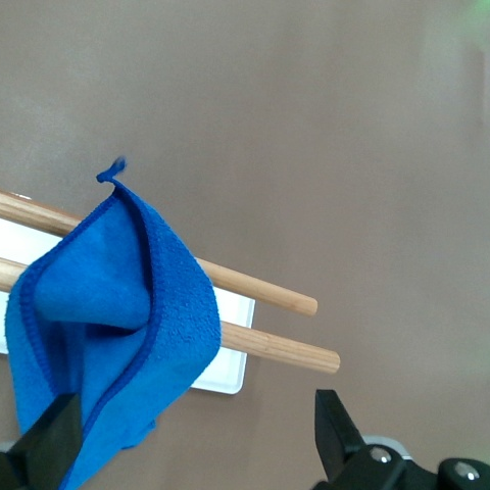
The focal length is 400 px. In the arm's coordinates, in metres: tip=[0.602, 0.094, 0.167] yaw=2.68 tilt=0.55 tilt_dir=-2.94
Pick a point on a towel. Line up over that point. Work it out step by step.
Towel: pixel (113, 316)
Spot straight below the gripper: (160, 386)
Gap right in the image ≈ -0.030 m
Gap up in the image ≈ 0.035 m
Image right, in the arm's axes = (cos(yaw), sin(yaw)) = (cos(2.68), sin(2.68)) = (-0.895, 0.445)
Image up, in the arm's axes = (-sin(yaw), cos(yaw)) = (-0.445, -0.895)
Move = gap right × image right + gap up × image up = -0.030 × (-0.895, 0.445) + 0.035 × (-0.445, -0.895) = (0.011, -0.045) m
Goal = tip + move = (0.602, 0.094) + (0.011, -0.045) = (0.613, 0.049) m
Length of the move = √(0.011² + (-0.045)²) = 0.046 m
Lined up before moving (within 0.02 m)? 0.046 ≥ 0.02, so no
